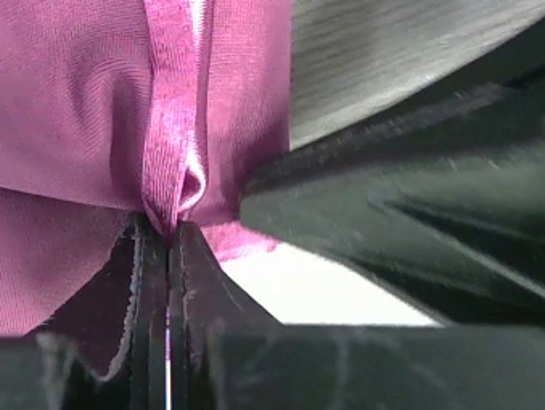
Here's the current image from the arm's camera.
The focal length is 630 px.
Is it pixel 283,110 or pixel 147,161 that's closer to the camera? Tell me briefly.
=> Of pixel 283,110 and pixel 147,161, the shallower in depth is pixel 147,161.
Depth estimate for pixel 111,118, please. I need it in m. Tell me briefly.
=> From the lens, pixel 111,118 is about 0.127 m away.
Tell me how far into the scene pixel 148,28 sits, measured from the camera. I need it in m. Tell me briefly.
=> Measured from the camera, pixel 148,28 is 0.120 m away.
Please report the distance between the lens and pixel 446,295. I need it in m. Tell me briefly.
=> Along the camera's viewing axis, pixel 446,295 is 0.148 m out.
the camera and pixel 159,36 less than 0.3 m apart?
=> yes
